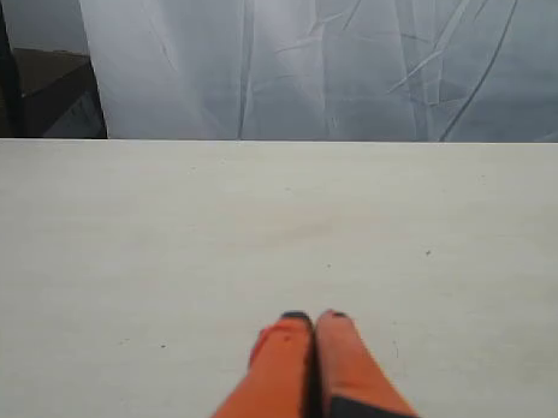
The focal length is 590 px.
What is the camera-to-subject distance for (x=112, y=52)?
0.780m

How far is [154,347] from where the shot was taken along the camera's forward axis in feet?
1.323

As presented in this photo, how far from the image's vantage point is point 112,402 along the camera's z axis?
1.197 ft

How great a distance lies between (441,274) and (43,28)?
2.563 ft

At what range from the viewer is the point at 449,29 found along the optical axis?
74.3cm

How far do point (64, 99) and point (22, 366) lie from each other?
618 mm

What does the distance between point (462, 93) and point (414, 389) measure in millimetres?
528

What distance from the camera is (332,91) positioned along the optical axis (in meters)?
0.804

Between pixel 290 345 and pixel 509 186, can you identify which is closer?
pixel 290 345

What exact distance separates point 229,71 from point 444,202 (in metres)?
0.371

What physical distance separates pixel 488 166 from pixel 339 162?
0.158m

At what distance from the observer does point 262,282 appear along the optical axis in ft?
1.506

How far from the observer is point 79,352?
40.3cm

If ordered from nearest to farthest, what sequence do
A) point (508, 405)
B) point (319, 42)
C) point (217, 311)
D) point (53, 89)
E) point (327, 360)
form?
1. point (327, 360)
2. point (508, 405)
3. point (217, 311)
4. point (319, 42)
5. point (53, 89)

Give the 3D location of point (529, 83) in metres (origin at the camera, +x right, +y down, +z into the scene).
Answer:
(0.329, -0.165, 0.763)

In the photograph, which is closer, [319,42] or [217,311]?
[217,311]

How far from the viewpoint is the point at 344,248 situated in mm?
496

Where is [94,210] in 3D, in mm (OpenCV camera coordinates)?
(-173, 1, 569)

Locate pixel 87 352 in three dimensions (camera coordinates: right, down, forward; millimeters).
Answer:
(-126, 95, 403)

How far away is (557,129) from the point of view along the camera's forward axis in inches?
30.96

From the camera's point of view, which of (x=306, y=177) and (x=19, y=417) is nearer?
(x=19, y=417)

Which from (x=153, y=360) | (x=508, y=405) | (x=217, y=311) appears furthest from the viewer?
(x=217, y=311)

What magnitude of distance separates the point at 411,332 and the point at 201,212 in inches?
9.45
